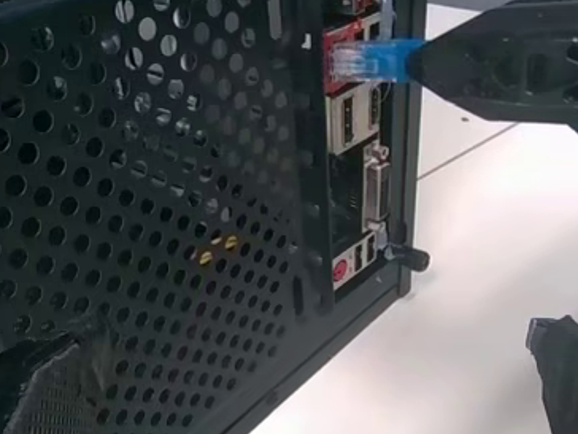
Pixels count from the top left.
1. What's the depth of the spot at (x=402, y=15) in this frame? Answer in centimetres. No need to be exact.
Roughly 23 centimetres.
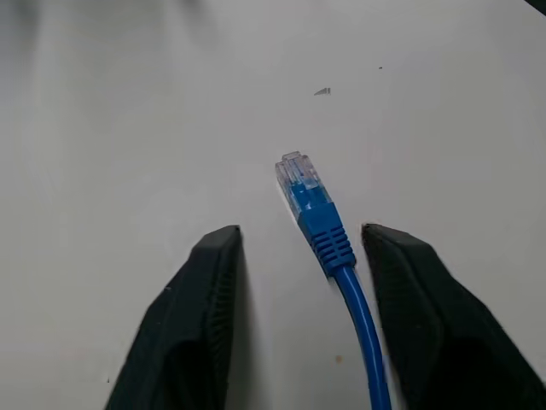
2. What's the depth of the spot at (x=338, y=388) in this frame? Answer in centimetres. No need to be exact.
Roughly 9 centimetres.
